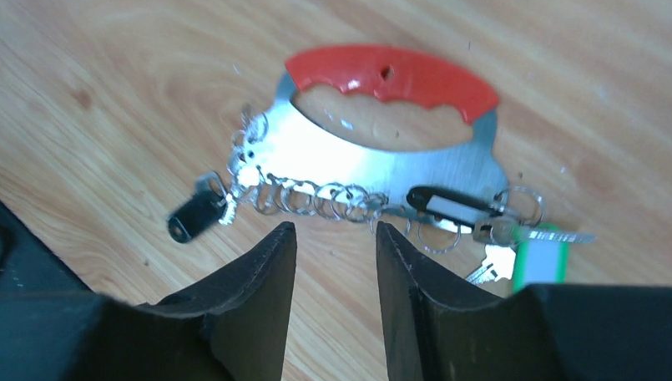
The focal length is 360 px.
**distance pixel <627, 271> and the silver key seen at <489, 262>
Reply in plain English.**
The vector from pixel <627, 271> to the silver key seen at <489, 262> has a length of 64 millimeters.

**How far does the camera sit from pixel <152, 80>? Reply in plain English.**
The range from the camera to pixel <152, 80> is 240 millimeters.

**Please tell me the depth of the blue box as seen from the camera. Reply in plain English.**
I can't see the blue box here.

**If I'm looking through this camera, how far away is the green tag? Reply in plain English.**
The range from the camera to the green tag is 175 millimeters.

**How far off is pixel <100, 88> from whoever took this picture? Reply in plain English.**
Pixel <100, 88> is at a depth of 252 millimeters.

